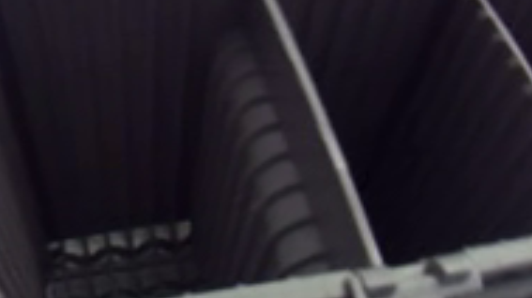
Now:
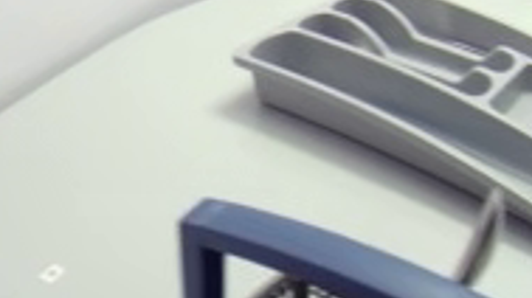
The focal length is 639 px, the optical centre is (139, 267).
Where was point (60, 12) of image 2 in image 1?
out of view
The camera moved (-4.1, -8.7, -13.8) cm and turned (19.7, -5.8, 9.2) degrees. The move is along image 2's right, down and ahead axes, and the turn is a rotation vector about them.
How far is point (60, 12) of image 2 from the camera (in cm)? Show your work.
Same point in image 1: out of view, so can't triangulate
Depth ≈ 76.7 cm
